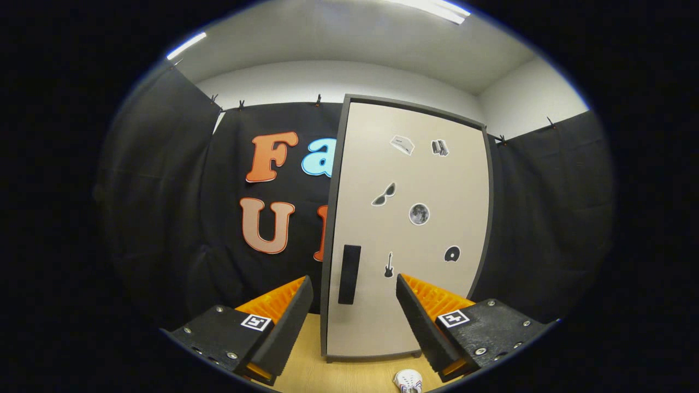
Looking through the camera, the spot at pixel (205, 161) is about 72.1 cm away.
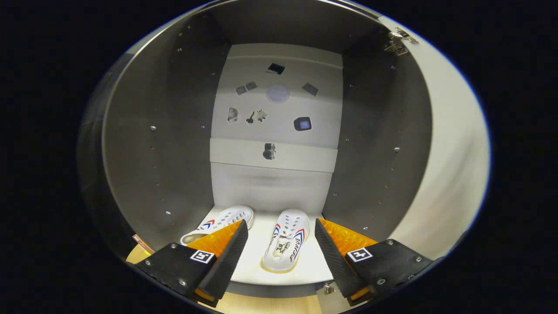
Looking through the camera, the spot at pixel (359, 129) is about 25.3 cm away.
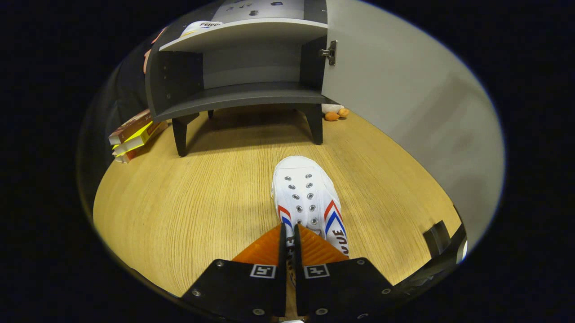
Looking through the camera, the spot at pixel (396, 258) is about 12.4 cm away.
